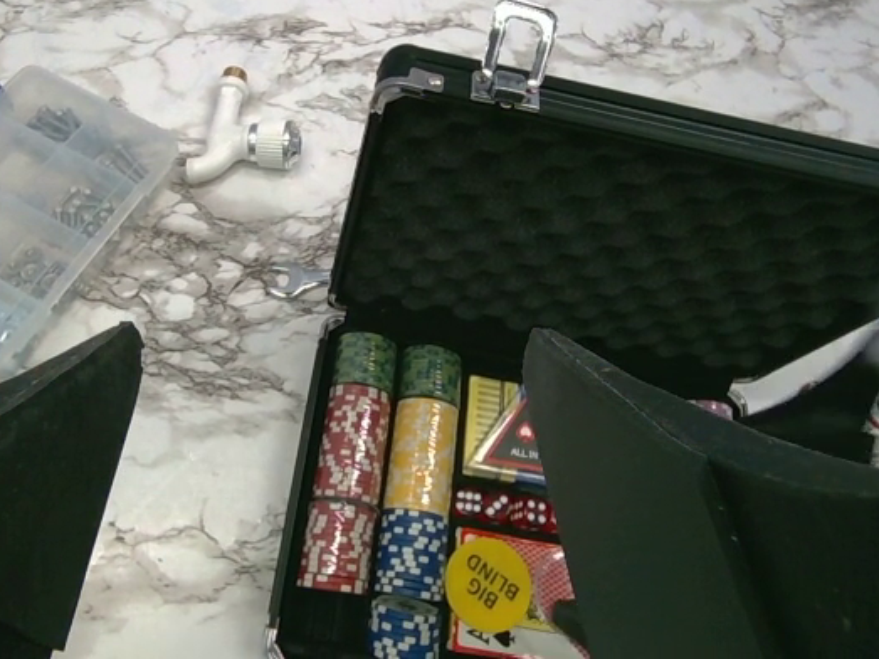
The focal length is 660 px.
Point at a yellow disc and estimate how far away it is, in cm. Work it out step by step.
Position in the image: (486, 579)
Edge pixels: (446, 585), (531, 585)
Apparent size = 531 − 446 = 85 px
Actual size ≈ 5.0 cm
Distance from the camera = focal length × actual size ÷ apparent size = 660 × 5.0 ÷ 85 = 38.8 cm
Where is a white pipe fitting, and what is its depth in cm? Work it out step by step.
Position in the image: (266, 145)
Edge pixels: (211, 123), (298, 159)
Apparent size = √((298 − 211)² + (159 − 123)²) = 94 px
Actual size ≈ 7.5 cm
Distance from the camera = focal length × actual size ÷ apparent size = 660 × 7.5 ÷ 94 = 52.7 cm
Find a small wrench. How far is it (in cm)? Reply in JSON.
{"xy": [305, 279], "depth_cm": 48.4}
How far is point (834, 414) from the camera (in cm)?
25.3
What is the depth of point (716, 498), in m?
0.07
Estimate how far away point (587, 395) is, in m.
0.11
